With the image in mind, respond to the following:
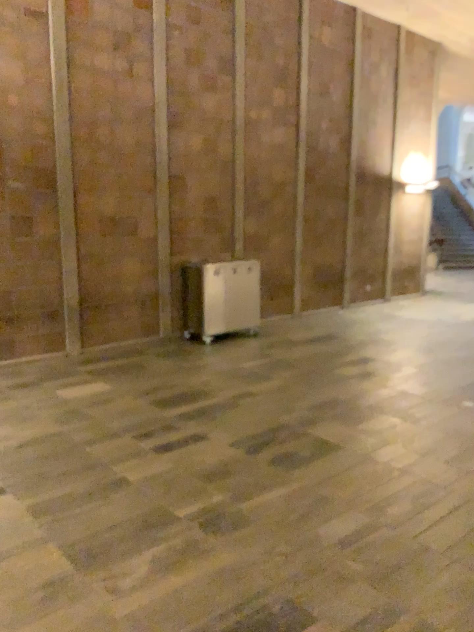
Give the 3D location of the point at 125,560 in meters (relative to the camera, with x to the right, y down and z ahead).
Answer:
(-0.51, 1.13, 2.44)

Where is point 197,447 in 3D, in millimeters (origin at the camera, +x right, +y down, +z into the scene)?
(-278, 910, 3646)

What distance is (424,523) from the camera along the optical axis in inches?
109

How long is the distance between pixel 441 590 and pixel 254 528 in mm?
899

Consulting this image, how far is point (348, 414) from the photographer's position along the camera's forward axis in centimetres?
424

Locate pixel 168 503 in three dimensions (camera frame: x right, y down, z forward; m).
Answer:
(-0.38, 1.04, 2.92)

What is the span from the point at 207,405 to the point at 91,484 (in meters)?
1.49

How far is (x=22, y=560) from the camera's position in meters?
2.43

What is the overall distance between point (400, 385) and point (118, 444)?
2645 millimetres

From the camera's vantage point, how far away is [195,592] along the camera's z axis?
2232mm

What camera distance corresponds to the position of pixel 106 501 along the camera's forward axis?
9.64 feet

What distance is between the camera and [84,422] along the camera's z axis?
4.04 metres

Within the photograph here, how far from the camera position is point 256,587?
226cm

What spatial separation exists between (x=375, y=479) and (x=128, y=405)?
7.01 ft

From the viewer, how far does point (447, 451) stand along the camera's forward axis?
360cm

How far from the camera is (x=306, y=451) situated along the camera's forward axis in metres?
3.58
